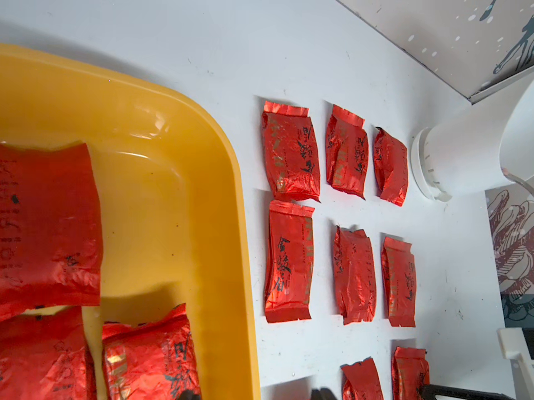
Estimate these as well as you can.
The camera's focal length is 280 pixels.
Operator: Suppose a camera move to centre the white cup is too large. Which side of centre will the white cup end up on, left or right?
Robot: left
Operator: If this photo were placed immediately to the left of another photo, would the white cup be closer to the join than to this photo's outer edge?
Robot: yes
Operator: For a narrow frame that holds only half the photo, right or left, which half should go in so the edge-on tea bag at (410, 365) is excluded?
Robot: left
